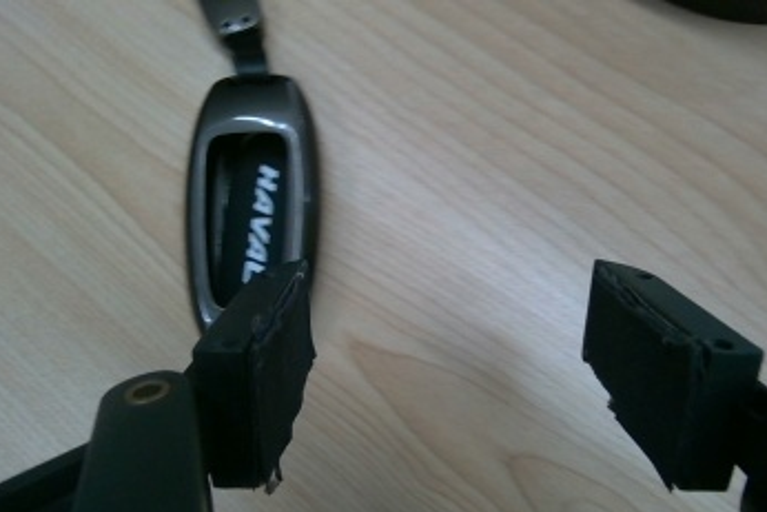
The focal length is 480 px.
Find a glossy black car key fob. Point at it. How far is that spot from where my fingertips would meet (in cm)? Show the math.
Where the fingertips would meet: at (445, 293), depth ≈ 11.2 cm
Glossy black car key fob: at (253, 165), depth ≈ 15.0 cm
Forward = object depth - fingertip depth = 15.0 - 11.2 = 3.8 cm
Right of the fingertips ≈ -5.6 cm
Down from the fingertips ≈ -3.8 cm
Distance = sqrt(forward^2 + right^2 + down^2) = sqrt(3.8^2 + (-5.6)^2 + (-3.8)^2) = 7.8 cm
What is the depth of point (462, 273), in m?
0.15
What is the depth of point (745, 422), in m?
0.07
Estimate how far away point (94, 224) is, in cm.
16.0
